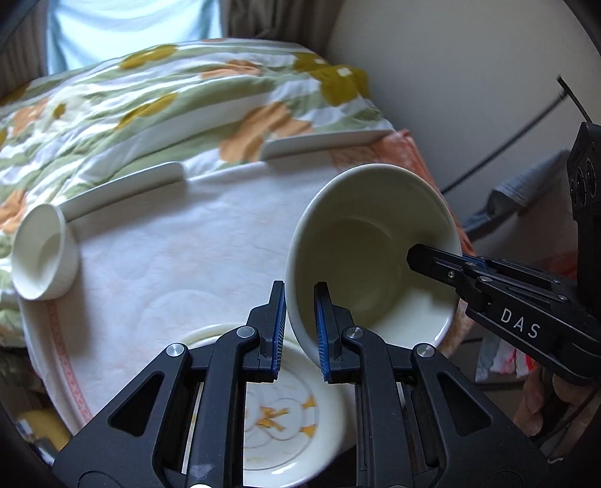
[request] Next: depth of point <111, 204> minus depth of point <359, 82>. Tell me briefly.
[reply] -0.476 m.
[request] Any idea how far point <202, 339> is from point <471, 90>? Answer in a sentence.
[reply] I get 0.987 m.
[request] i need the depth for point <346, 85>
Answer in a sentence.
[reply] Point <346, 85> sits about 0.683 m away.
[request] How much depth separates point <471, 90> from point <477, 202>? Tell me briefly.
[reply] 0.140 m, approximately.
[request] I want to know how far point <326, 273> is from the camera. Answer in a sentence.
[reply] It's roughly 0.145 m from the lens.
